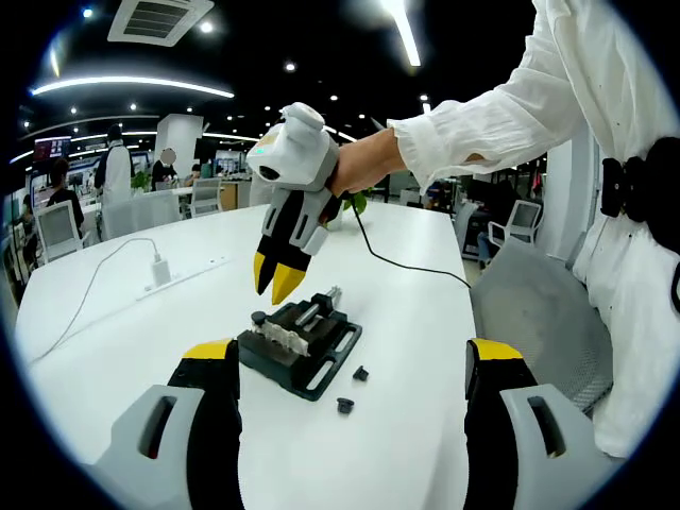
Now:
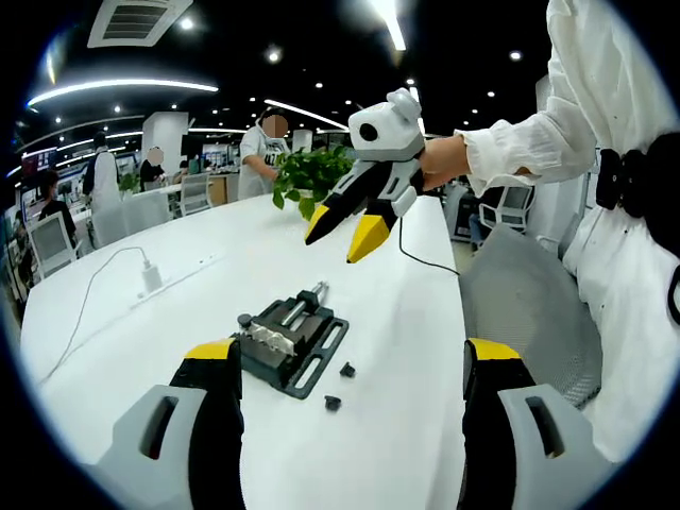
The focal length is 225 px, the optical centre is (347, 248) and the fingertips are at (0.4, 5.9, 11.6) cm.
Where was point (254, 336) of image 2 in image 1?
[267, 334]
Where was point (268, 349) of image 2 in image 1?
[281, 348]
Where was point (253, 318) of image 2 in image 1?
[266, 316]
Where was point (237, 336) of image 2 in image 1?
[248, 333]
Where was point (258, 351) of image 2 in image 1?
[270, 349]
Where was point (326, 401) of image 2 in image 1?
[339, 403]
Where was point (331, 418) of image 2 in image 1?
[343, 420]
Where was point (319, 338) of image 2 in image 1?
[332, 341]
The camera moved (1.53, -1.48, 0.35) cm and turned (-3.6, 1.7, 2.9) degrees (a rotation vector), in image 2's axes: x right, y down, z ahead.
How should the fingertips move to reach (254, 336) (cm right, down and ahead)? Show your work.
Same point in image 1: (267, 334)
Lens distortion: too large to triangulate
Estimated depth ≈ 23.5 cm
Right of the camera ≈ -11.0 cm
Down from the camera ≈ 10.4 cm
Offset = (right, down, depth) − fingertips = (-11.0, 10.4, 23.5) − (0.4, 5.9, 11.6) = (-11.4, 4.5, 11.9) cm
Would closing now pinch that exact spot? no
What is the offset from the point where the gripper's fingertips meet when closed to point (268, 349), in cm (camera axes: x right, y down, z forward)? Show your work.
Same point in image 1: (281, 348)
Lens distortion: too large to triangulate
Estimated depth ≈ 22.4 cm
Right of the camera ≈ -8.9 cm
Down from the camera ≈ 11.4 cm
Offset = (right, down, depth) − fingertips = (-8.9, 11.4, 22.4) − (0.4, 5.9, 11.6) = (-9.3, 5.5, 10.8) cm
Would closing now pinch that exact spot? no
